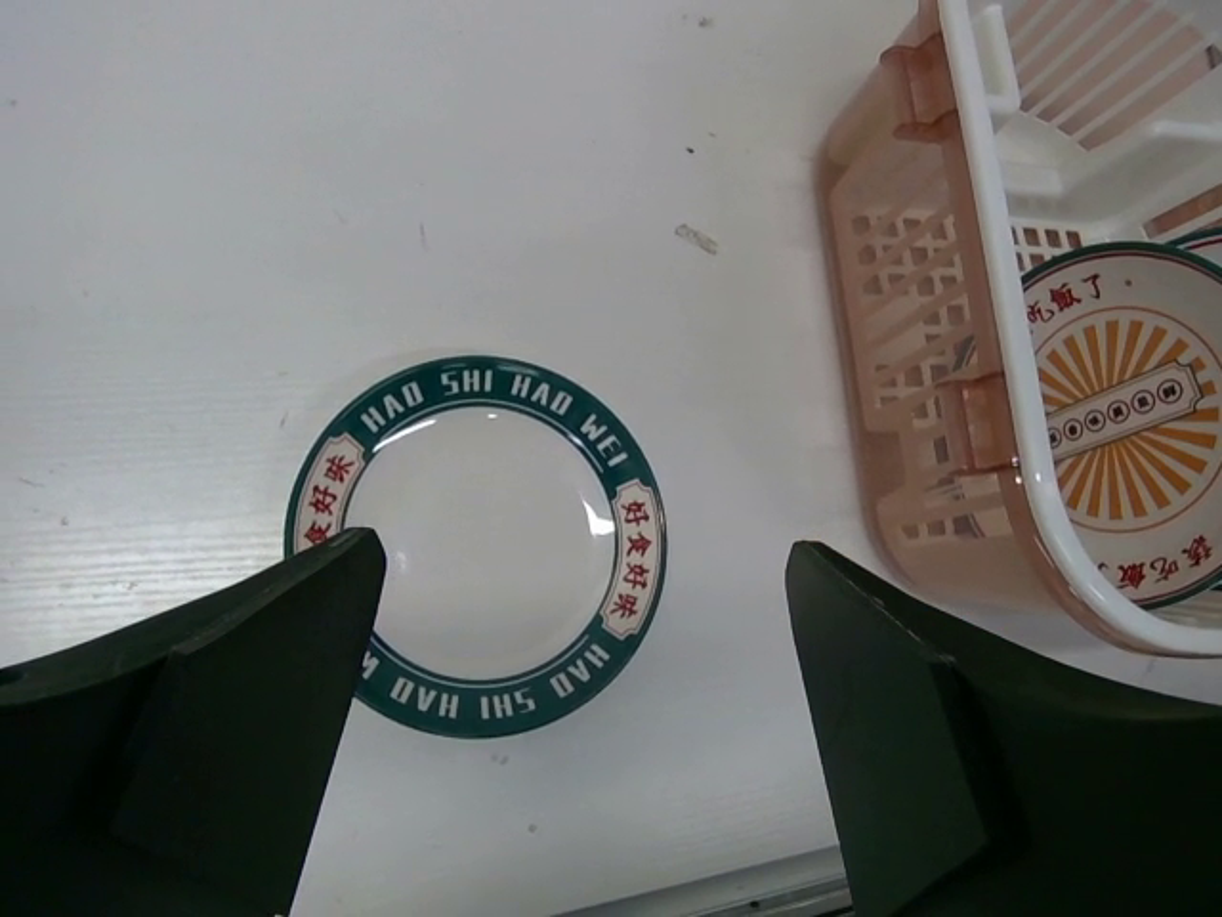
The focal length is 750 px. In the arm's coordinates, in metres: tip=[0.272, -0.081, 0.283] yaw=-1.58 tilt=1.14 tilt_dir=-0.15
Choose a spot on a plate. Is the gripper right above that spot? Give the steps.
Plate: at (503, 486)
Going straight down, the gripper lands at: (446, 605)
Error right in the picture ~ 0.027 m
Error up in the picture ~ 0.066 m
Picture right, in the arm's axes = (cos(yaw), sin(yaw)) = (cos(-1.58), sin(-1.58)) = (-0.009, -1.000)
Picture up, in the arm's axes = (-sin(yaw), cos(yaw)) = (1.000, -0.009)
Move = error right * picture right + error up * picture up = 0.027 * (-0.009, -1.000) + 0.066 * (1.000, -0.009) = (0.066, -0.028) m
Goal = tip + move = (0.272, -0.081) + (0.066, -0.028) = (0.338, -0.109) m
Length of the move = sqrt(0.066**2 + (-0.028)**2) = 0.072 m
Lined up (within 0.02 m)? 0.072 >= 0.02, so no
